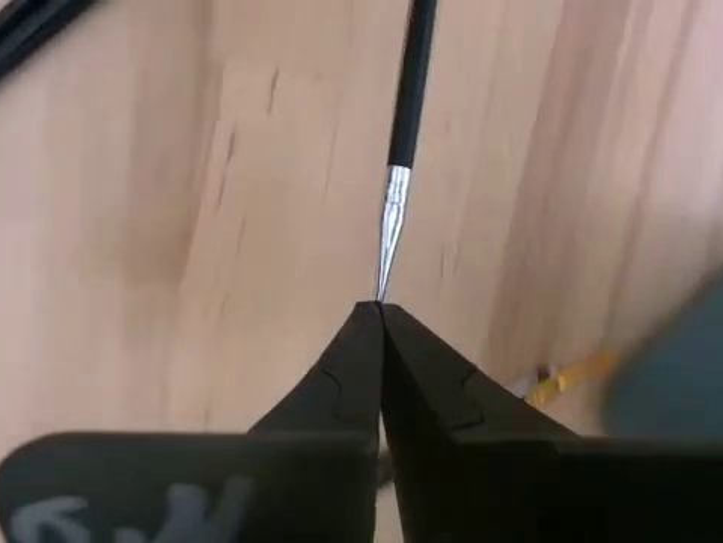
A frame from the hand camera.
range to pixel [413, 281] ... 172 mm
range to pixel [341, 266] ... 166 mm
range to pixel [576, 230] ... 183 mm
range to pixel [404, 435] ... 79 mm
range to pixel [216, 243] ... 156 mm
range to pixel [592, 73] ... 174 mm
